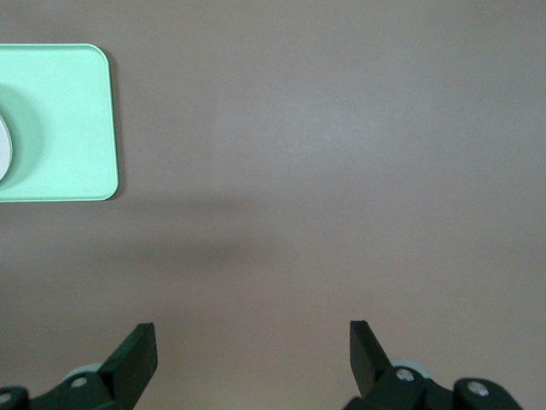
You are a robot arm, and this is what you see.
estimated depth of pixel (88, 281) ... 62 centimeters
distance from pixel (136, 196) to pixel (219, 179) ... 16 centimeters
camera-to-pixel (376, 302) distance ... 63 centimeters
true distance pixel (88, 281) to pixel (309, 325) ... 43 centimeters
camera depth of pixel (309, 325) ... 64 centimeters
